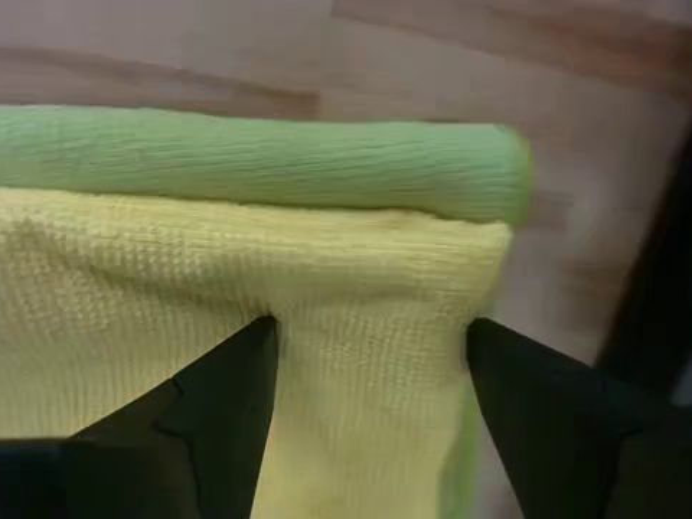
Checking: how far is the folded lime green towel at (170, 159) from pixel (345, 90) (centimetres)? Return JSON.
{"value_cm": 4.2}
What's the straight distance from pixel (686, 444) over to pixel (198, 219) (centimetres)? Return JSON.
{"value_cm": 9.1}
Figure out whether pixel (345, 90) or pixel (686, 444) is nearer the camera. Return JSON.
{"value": "pixel (686, 444)"}
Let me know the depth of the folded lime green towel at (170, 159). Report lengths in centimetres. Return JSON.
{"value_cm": 10.1}
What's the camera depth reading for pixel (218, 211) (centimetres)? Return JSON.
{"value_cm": 10.3}
